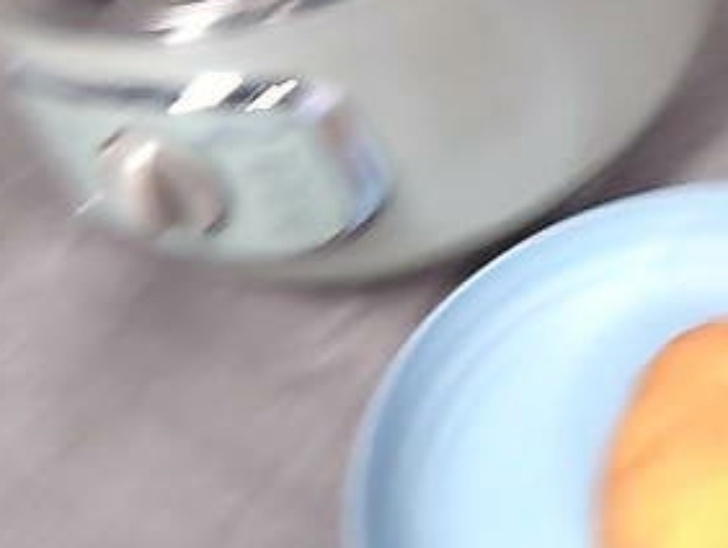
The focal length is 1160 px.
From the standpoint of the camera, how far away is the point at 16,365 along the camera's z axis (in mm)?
437

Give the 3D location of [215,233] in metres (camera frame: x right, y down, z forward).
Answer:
(-0.046, -0.012, 0.358)

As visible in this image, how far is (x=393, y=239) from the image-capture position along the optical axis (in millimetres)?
365

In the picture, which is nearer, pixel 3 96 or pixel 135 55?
pixel 135 55

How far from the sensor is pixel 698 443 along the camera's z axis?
0.281 m

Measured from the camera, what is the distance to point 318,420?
386 mm

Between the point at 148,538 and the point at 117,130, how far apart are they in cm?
13.5

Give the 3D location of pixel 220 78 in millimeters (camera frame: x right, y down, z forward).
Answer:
(-38, -52, 315)

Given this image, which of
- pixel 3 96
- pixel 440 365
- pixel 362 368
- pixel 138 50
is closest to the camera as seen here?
pixel 138 50

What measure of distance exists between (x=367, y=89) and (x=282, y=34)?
28mm

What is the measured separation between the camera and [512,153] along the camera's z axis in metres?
0.353

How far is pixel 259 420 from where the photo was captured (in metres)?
0.392

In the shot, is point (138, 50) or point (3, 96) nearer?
point (138, 50)

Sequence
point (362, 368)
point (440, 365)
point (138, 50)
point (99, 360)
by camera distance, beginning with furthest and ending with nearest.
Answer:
point (99, 360)
point (362, 368)
point (440, 365)
point (138, 50)

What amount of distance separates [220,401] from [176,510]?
0.042 m

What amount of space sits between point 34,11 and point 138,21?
39 millimetres

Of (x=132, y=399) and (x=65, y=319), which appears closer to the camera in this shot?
(x=132, y=399)

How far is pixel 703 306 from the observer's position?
364 millimetres

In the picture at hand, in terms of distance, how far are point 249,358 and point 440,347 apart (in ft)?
0.255

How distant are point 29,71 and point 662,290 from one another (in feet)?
0.667

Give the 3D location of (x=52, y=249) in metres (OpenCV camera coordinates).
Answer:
(-0.126, -0.010, 0.467)

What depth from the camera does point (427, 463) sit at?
355mm

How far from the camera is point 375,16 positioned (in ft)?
1.004
